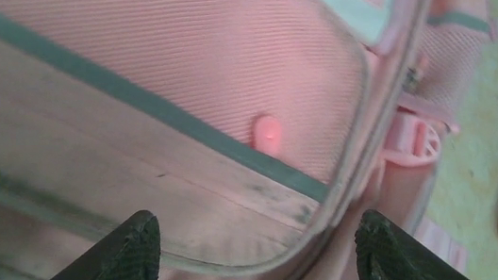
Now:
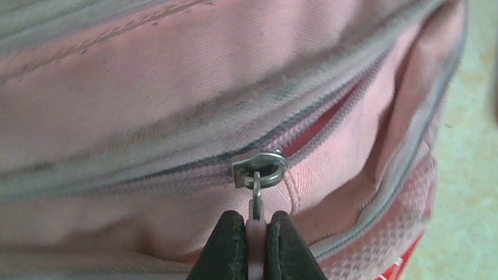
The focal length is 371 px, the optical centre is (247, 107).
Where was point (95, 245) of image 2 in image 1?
hidden
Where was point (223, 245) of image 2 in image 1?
on the gripper
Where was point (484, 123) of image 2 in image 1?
[487, 231]
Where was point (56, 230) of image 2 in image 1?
hidden
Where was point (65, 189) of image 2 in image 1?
hidden
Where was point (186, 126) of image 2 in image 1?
hidden
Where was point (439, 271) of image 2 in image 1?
out of view
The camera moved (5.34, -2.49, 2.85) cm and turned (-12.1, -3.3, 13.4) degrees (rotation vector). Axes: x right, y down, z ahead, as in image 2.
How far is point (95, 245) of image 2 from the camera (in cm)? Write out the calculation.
Same point in image 1: hidden, so can't triangulate
Depth by eye ~ 19.9 cm
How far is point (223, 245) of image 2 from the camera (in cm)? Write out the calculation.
Same point in image 1: it moves with the camera, so can't triangulate
Depth by eye ~ 8.0 cm
